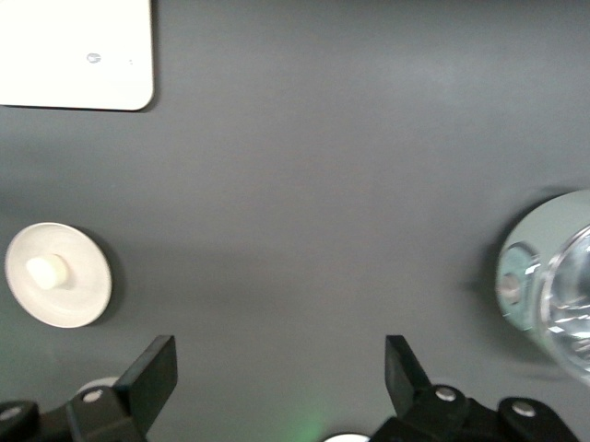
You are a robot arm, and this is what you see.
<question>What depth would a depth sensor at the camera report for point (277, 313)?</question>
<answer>About 624 mm.</answer>
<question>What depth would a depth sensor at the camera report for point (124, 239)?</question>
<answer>About 627 mm.</answer>
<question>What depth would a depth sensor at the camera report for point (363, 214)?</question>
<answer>About 572 mm.</answer>
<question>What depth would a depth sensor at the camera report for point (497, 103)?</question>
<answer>About 518 mm.</answer>
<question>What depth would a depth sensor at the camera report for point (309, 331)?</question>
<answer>About 624 mm.</answer>
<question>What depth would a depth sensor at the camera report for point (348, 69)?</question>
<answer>About 530 mm.</answer>
